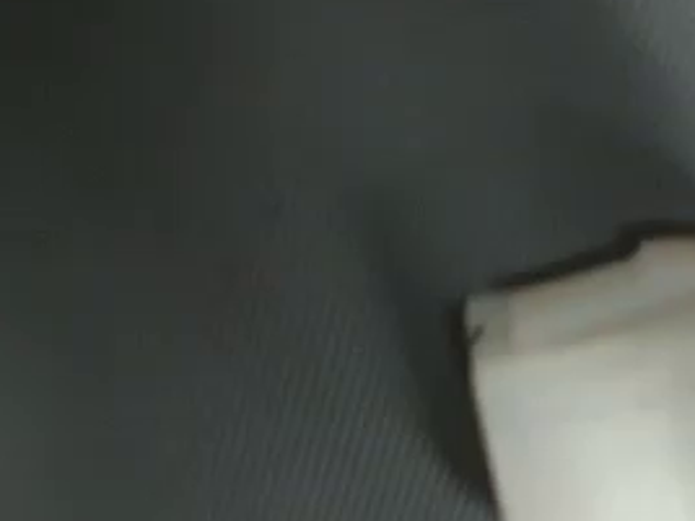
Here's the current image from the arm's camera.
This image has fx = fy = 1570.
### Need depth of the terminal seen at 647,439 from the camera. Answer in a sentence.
The camera's distance to the terminal seen at 647,439 comes out to 0.140 meters.

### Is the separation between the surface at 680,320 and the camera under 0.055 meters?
No.

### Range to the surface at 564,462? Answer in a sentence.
The z-distance from the camera to the surface at 564,462 is 0.141 meters.

